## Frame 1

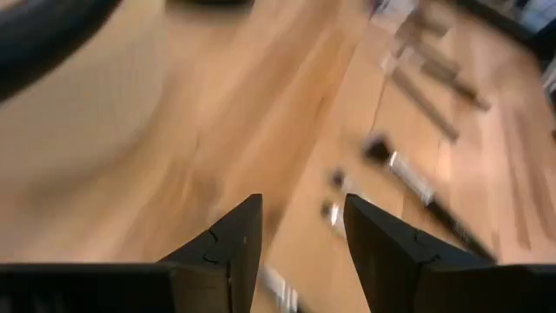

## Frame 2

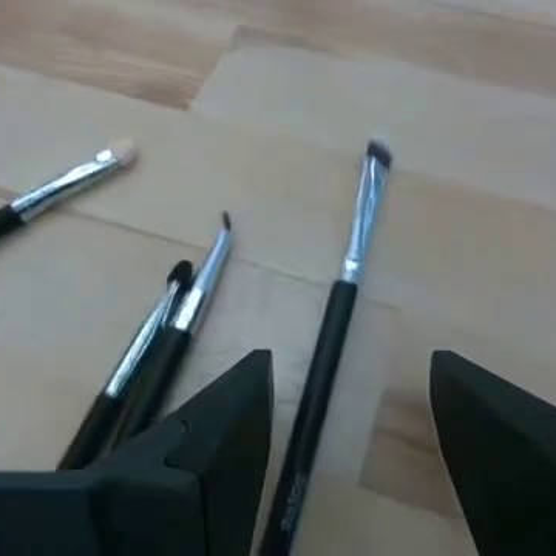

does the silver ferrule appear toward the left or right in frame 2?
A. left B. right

B.

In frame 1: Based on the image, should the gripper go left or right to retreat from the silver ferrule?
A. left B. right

A.

